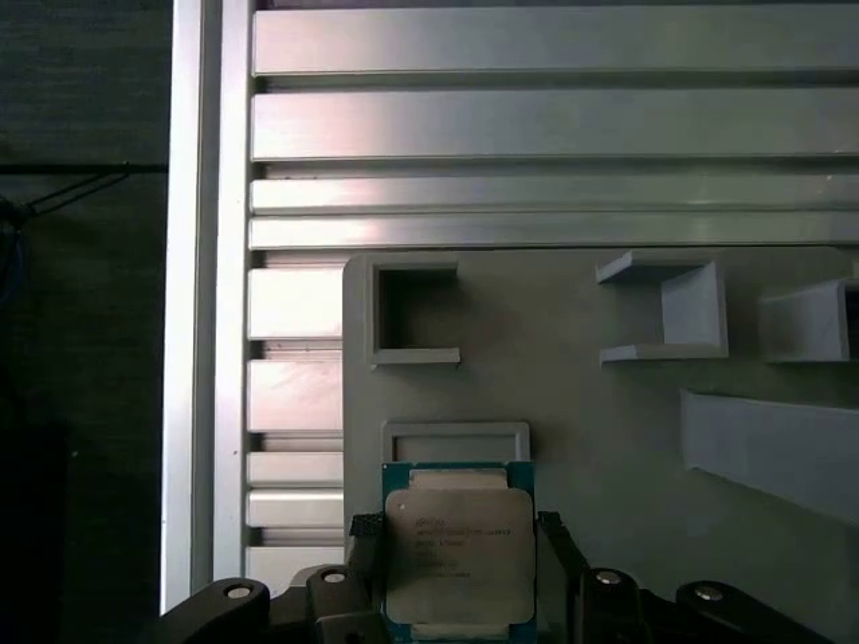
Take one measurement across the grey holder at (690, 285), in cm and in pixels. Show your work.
Physical span ~ 3.8 cm
Edges: (659, 251), (664, 358)
Apparent span = sqrt((664 - 659)**2 + (358 - 251)**2) = 107 px
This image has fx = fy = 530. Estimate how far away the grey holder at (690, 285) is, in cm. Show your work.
Depth = focal length * physical span / apparent span = 530 * 3.8 / 107 = 18.8 cm
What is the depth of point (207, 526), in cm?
22.9
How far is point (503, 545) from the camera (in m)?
0.150
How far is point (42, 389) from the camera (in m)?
1.069
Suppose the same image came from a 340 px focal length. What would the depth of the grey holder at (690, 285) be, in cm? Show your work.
Depth = focal length * physical span / apparent span = 340 * 3.8 / 107 = 12.1 cm
